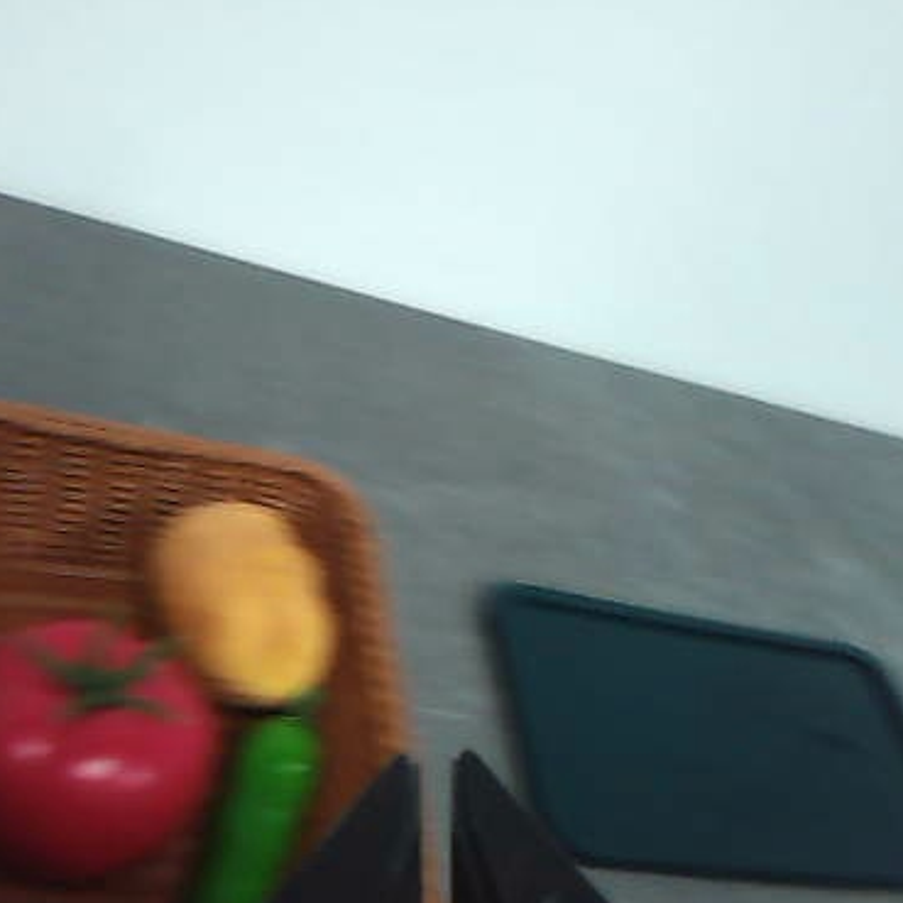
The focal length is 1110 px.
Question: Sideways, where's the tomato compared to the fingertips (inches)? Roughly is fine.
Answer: 4 inches left

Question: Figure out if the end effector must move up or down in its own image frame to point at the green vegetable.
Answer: down

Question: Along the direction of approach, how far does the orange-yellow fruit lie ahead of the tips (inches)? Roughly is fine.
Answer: 11 inches

